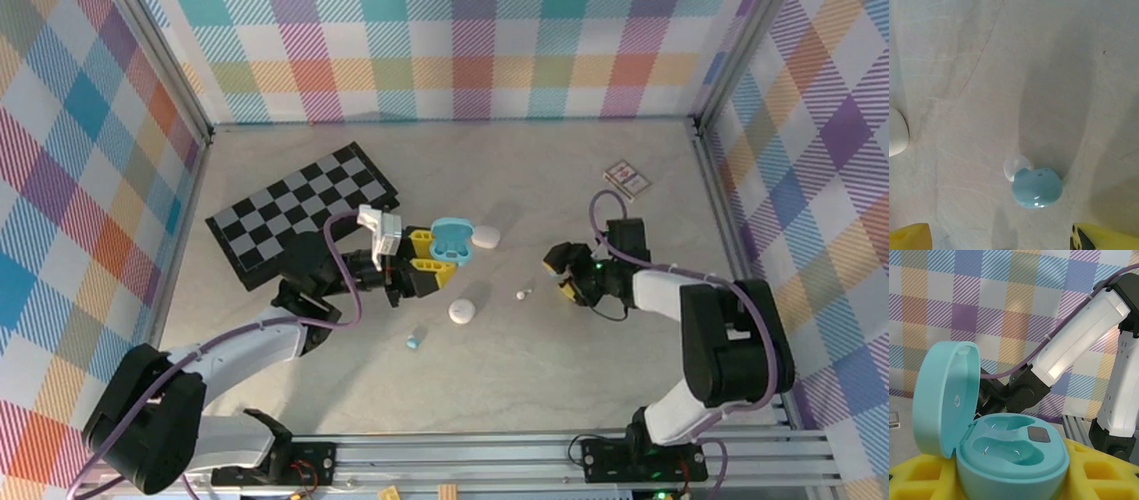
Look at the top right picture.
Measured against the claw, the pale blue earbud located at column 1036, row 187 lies right.
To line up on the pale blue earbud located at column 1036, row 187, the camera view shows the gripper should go up.
